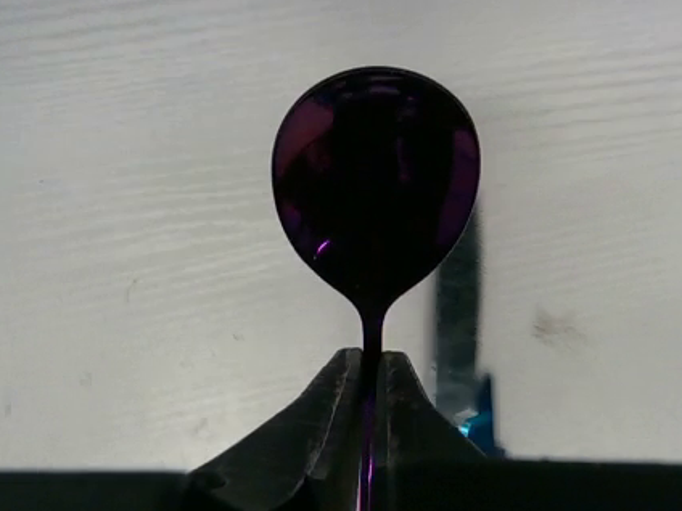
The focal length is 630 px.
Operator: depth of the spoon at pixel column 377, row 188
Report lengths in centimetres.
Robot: 12.0 cm.
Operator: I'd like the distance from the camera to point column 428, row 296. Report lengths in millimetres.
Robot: 218 mm.
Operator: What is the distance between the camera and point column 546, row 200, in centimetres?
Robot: 21.0 cm.
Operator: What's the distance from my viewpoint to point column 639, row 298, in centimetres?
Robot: 22.0 cm.
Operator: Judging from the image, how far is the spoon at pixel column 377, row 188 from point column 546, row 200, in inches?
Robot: 4.3 in.
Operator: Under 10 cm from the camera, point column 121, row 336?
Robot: No.
